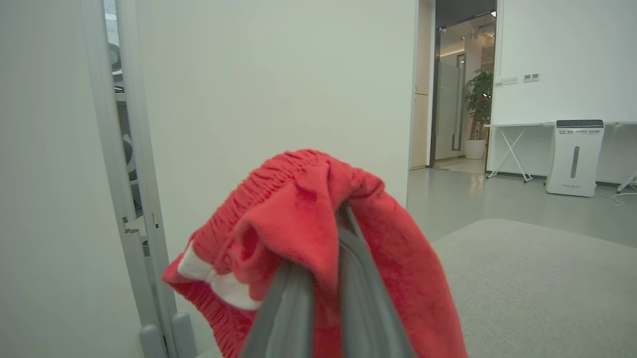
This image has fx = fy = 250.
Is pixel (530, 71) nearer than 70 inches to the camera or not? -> No
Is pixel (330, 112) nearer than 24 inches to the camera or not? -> No
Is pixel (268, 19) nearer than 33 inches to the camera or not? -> Yes
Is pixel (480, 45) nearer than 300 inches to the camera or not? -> Yes
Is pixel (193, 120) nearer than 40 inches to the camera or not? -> Yes
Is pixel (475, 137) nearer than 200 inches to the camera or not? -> Yes
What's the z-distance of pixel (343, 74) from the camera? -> 31.6 inches
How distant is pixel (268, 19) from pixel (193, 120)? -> 13.2 inches
